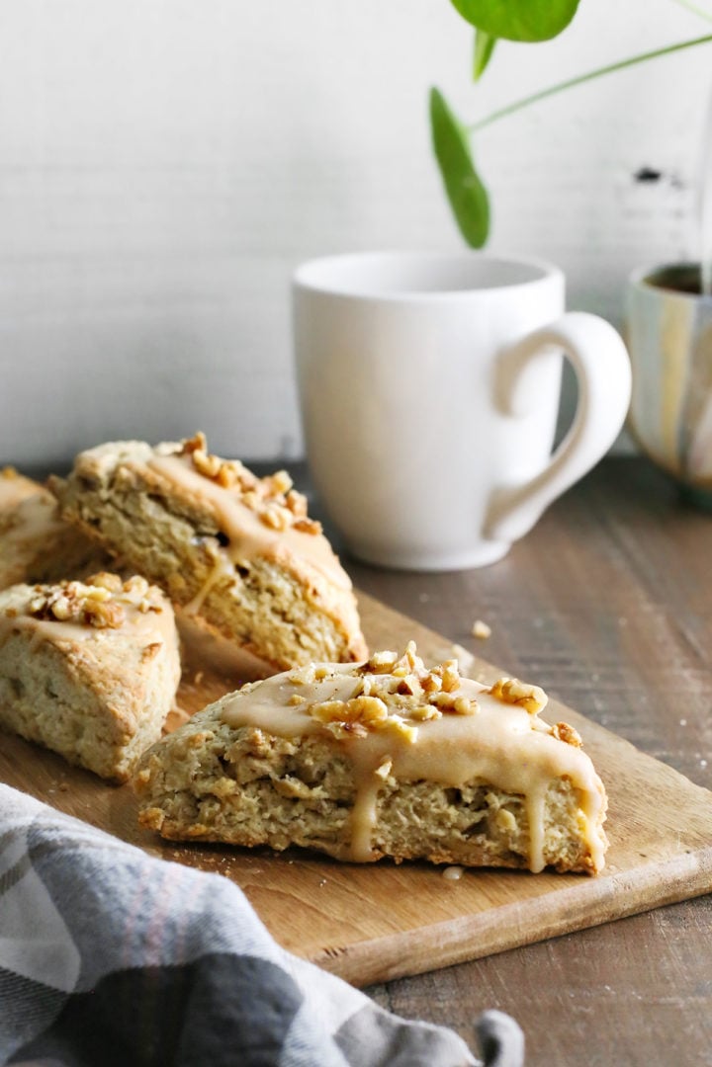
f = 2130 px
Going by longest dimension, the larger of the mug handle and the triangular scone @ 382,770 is the triangular scone.
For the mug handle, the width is 41 millimetres.
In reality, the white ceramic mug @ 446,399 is 105 millimetres wide.
